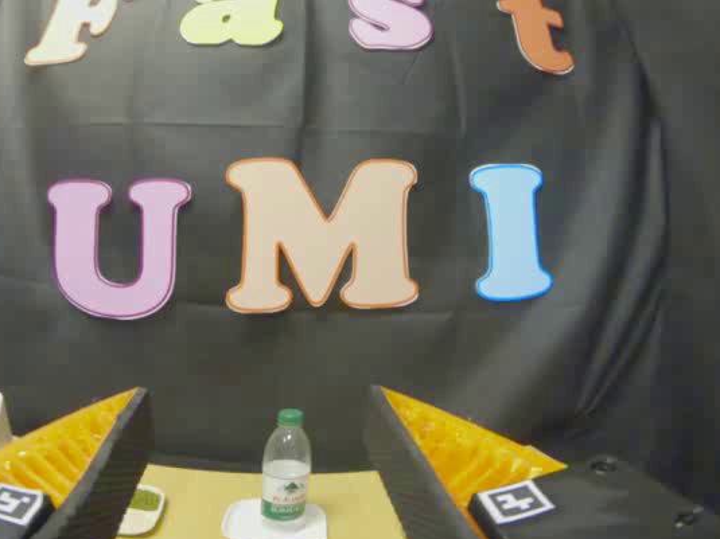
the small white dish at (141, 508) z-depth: 48.9 centimeters.
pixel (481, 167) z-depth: 81.4 centimeters.
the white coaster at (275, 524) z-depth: 49.3 centimeters.
